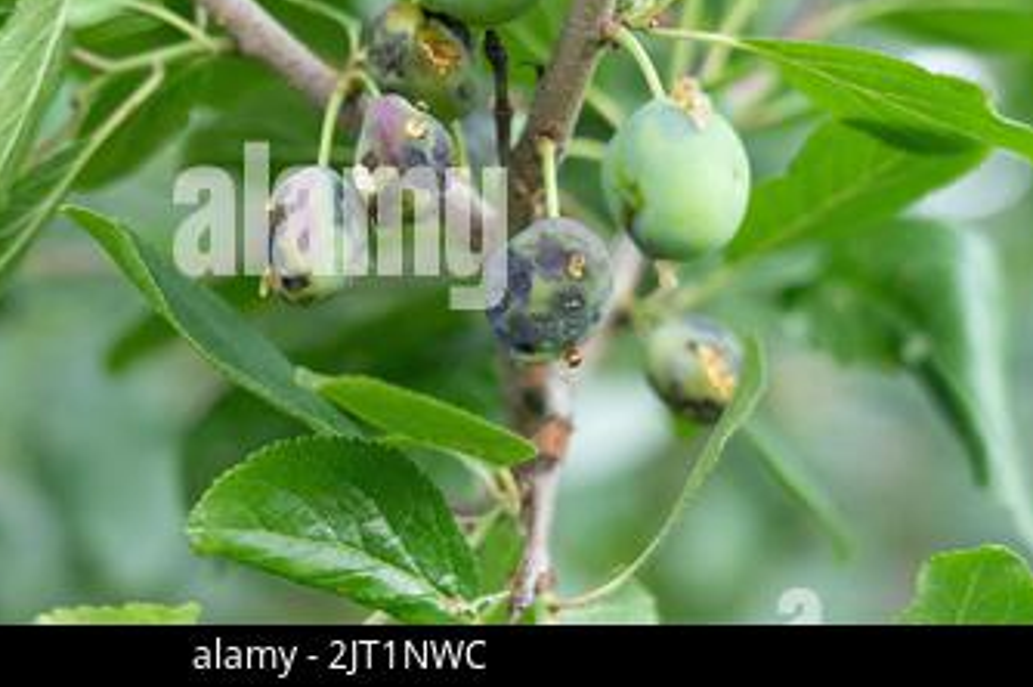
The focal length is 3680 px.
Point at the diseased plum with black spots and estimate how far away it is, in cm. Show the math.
Location: (548, 289)
Endpoints: (521, 360), (573, 221)
Apparent size = sqrt((573 - 521)^2 + (360 - 221)^2) = 148 px
True size: about 2.6 cm
Distance from the camera = focal length * true size / apparent size = 3680 * 2.6 / 148 = 64.6 cm
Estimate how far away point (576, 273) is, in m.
0.63
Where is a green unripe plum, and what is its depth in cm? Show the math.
Location: (678, 177)
Endpoints: (666, 100), (688, 258)
Apparent size = sqrt((688 - 666)^2 + (258 - 100)^2) = 160 px
True size: about 2.7 cm
Distance from the camera = focal length * true size / apparent size = 3680 * 2.7 / 160 = 62.1 cm
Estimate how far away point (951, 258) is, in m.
0.86
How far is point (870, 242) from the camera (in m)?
0.88
